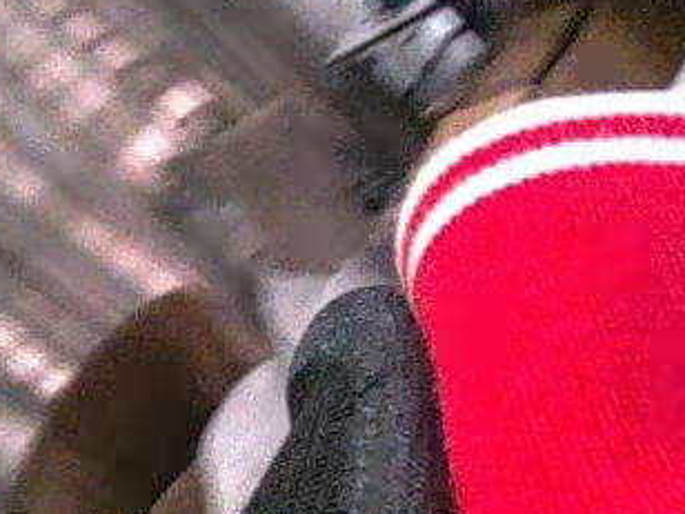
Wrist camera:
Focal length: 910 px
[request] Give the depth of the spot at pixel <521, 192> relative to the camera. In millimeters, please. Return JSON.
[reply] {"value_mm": 76}
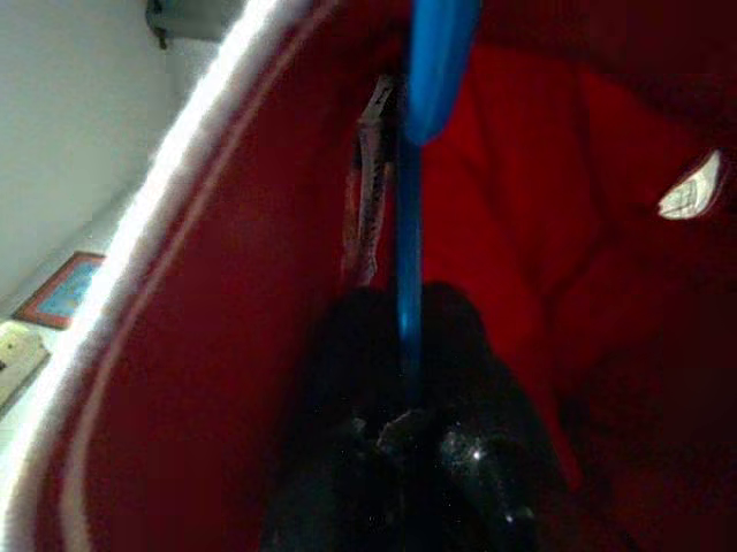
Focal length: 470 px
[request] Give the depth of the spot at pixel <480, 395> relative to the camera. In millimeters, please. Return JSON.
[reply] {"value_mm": 62}
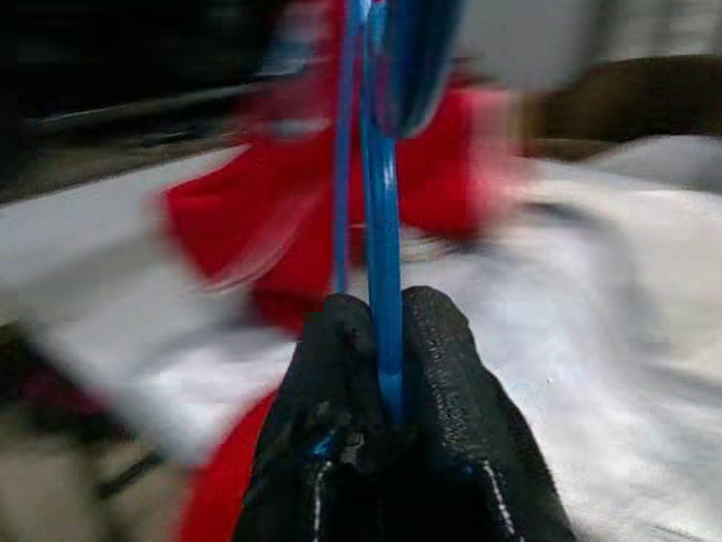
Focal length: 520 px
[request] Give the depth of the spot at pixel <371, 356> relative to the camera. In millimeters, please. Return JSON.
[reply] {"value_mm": 73}
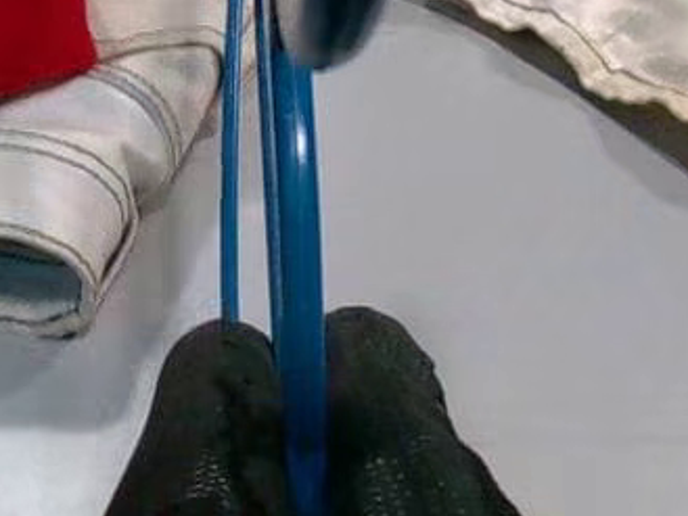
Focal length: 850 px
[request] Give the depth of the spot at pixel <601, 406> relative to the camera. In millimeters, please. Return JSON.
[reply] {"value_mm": 213}
